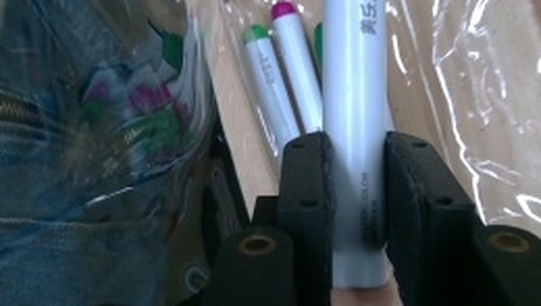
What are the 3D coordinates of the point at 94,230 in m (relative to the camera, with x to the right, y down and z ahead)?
(-0.095, 0.042, 0.259)

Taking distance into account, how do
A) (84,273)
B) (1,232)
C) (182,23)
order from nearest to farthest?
1. (1,232)
2. (84,273)
3. (182,23)

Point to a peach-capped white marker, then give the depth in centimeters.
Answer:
(354,44), 11.2 centimeters

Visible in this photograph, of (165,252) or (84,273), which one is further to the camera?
(165,252)

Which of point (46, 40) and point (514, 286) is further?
point (46, 40)

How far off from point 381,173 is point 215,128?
0.585 ft

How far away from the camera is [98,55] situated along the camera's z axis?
29.9cm

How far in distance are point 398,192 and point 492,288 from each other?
0.032 metres

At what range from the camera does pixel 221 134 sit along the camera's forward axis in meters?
0.277

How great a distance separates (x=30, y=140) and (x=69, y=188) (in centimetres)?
3.2

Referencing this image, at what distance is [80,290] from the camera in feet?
0.831

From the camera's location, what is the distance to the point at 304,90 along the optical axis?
248 mm

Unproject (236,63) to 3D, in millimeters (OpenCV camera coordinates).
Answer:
(-19, -52, 265)

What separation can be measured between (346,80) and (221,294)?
67 mm

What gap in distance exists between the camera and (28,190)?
0.232 m

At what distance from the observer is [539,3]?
0.238 m

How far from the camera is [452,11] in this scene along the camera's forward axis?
0.804ft

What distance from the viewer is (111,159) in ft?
0.931
